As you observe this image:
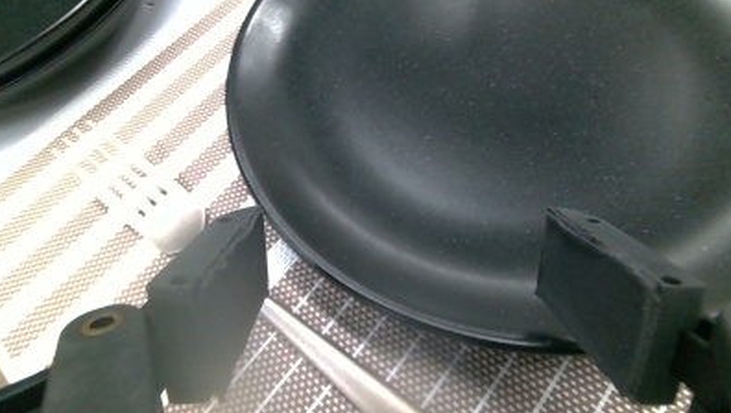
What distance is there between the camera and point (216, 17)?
0.209 metres

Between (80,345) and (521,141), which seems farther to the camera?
(521,141)

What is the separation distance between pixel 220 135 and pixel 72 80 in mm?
97

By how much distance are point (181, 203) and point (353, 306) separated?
83 mm

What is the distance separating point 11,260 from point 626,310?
0.210 m

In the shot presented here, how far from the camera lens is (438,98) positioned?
6.15 inches

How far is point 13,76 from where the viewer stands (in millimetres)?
168

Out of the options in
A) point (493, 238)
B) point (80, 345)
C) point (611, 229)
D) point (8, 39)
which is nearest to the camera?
point (80, 345)

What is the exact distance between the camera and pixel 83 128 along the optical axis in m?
0.189

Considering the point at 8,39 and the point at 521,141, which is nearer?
the point at 521,141

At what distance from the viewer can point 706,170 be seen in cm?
12.4

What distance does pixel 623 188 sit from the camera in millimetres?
129

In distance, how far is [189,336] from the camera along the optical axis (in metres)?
0.066

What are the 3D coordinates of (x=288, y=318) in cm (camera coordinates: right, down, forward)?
(-2.6, 3.8, 13.6)

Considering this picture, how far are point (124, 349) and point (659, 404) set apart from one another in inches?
3.34

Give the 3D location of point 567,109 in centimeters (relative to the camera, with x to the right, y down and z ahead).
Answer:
(7.4, -3.6, 14.6)

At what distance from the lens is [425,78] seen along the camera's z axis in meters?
0.162

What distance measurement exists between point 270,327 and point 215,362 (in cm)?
6.6

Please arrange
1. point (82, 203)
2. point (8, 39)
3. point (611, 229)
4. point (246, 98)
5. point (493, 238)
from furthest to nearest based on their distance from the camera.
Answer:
point (8, 39) > point (82, 203) > point (246, 98) > point (493, 238) > point (611, 229)

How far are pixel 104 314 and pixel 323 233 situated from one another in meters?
0.068

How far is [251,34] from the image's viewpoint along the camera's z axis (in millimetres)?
162

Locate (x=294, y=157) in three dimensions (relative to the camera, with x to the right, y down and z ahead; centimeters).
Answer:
(-2.5, -1.7, 14.4)

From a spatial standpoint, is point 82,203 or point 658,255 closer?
point 658,255
